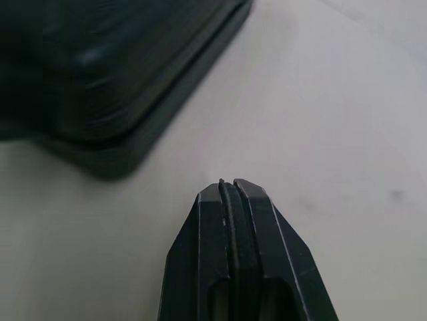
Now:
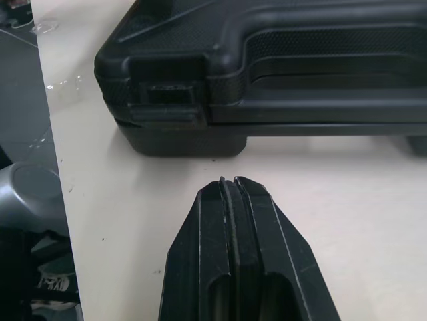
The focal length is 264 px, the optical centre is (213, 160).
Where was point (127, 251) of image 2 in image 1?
out of view
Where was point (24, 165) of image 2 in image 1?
out of view
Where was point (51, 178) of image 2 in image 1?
out of view
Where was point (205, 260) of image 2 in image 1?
on the gripper
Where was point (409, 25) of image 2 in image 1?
out of view
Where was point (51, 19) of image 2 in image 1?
out of view
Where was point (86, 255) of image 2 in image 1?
out of view
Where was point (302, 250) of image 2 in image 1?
on the gripper
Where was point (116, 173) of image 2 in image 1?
out of view
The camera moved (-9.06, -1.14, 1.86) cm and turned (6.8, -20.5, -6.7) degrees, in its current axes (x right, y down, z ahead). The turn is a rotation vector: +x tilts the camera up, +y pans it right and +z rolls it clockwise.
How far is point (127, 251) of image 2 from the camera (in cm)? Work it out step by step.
Match in image 1: out of view, so can't triangulate
Estimated depth ≈ 12.9 cm
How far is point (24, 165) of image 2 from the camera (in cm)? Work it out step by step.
Match in image 1: out of view, so can't triangulate
Estimated depth ≈ 31.6 cm
